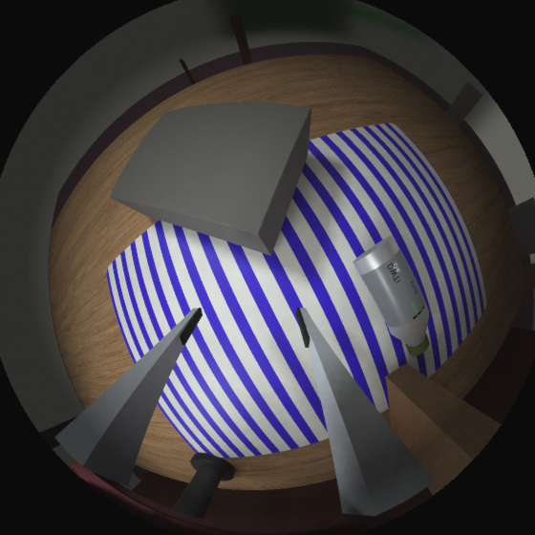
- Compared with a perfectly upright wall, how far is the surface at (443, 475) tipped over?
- Approx. 0 deg.
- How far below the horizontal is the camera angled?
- Approx. 81 deg.
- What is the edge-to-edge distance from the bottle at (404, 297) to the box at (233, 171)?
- Approx. 9 centimetres.
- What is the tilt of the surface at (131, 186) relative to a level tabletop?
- Approx. 0 deg.
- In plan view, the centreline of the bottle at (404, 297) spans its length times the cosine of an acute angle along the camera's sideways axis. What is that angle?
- Approx. 58 deg.
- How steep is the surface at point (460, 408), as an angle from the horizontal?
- Approx. 90 deg.
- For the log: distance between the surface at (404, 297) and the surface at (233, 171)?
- Approx. 19 centimetres.
